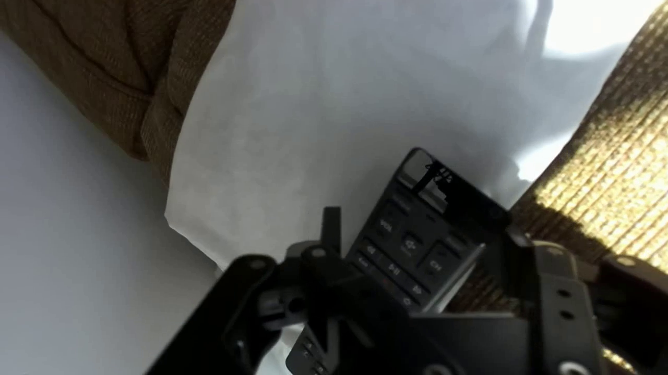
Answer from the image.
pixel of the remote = (402, 245)
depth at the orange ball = orange ball not visible
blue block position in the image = not found
